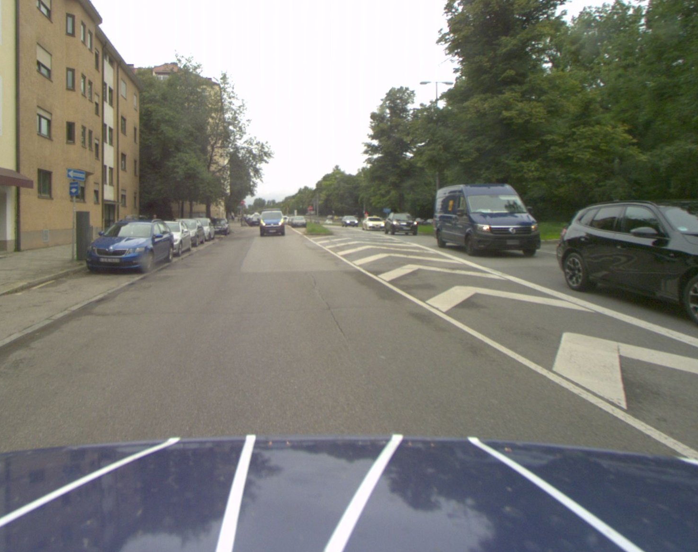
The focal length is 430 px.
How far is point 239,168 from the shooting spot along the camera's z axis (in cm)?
4191

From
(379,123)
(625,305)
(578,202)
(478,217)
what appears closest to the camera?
(625,305)

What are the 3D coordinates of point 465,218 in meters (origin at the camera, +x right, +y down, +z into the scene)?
(3.84, -2.06, 16.22)

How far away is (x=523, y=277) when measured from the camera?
12.0 m

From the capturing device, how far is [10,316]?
21.2ft

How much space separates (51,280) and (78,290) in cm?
124

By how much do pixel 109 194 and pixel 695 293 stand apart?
28529 millimetres

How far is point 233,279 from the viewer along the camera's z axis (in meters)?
11.2

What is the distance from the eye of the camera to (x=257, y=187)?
140 ft

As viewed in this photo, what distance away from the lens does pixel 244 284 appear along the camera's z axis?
1045 centimetres

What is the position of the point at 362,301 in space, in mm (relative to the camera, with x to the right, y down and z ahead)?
(163, 462, 8696)

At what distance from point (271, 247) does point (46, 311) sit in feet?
48.9

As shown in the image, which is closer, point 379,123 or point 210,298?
point 210,298

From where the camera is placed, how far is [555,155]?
84.6 ft

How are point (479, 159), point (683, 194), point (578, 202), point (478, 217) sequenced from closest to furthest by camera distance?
point (478, 217), point (479, 159), point (683, 194), point (578, 202)

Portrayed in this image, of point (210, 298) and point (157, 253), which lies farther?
point (157, 253)

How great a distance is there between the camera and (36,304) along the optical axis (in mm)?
7391

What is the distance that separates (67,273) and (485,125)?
83.4 ft

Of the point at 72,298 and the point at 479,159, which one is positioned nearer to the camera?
the point at 72,298

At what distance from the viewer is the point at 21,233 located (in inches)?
584

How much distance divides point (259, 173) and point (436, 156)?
75.3ft

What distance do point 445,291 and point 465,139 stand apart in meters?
21.0

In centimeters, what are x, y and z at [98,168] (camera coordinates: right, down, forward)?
(-1522, -635, 2335)
